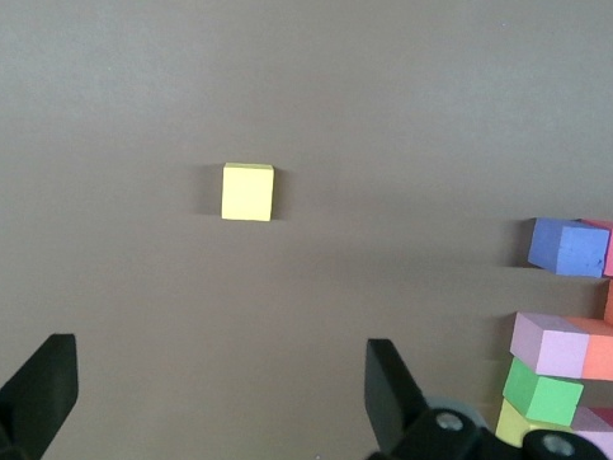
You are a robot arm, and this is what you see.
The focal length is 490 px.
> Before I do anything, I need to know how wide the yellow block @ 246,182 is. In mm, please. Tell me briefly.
The breadth of the yellow block @ 246,182 is about 59 mm.
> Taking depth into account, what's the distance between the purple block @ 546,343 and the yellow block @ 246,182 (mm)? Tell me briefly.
The yellow block @ 246,182 lies at a distance from the purple block @ 546,343 of about 432 mm.
